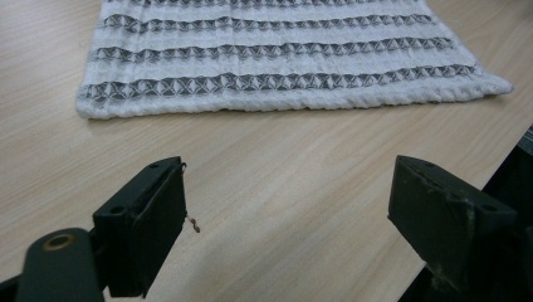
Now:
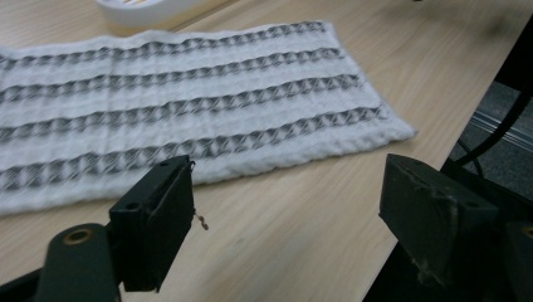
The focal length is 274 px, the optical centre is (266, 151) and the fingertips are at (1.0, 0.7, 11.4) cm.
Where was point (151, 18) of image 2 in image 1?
out of view
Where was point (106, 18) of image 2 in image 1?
out of view
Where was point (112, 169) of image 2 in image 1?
[247, 87]
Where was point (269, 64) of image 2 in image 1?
[368, 23]
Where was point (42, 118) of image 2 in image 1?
[179, 46]
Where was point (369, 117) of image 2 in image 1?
[464, 73]
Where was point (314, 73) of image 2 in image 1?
[411, 34]
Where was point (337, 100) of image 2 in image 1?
[434, 57]
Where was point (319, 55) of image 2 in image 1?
[413, 20]
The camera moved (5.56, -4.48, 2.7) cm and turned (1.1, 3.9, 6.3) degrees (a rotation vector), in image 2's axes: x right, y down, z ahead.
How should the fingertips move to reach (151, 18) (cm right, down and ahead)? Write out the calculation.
In image 1: out of view, so can't triangulate
Depth by eye ≈ 21.9 cm
Right of the camera = (x - centre x) × depth / focal length = (151 - 266) × 21.9 / 274 = -9.2 cm
Down from the camera = (y - centre y) × depth / focal length = (18 - 151) × 21.9 / 274 = -10.6 cm
From the fingertips = (right, down, depth) - fingertips = (-9.2, -10.6, 21.9) - (1.0, 0.7, 11.4) = (-10.2, -11.3, 10.5) cm
Between the fingers? no
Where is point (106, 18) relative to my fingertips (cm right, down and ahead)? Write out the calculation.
In image 1: out of view, so can't triangulate
Depth by eye ≈ 22.6 cm
Right of the camera ≈ -13.4 cm
Down from the camera ≈ -11.1 cm
From the fingertips = (right, down, depth) - fingertips = (-13.4, -11.1, 22.6) - (1.0, 0.7, 11.4) = (-14.4, -11.8, 11.2) cm
Between the fingers? no
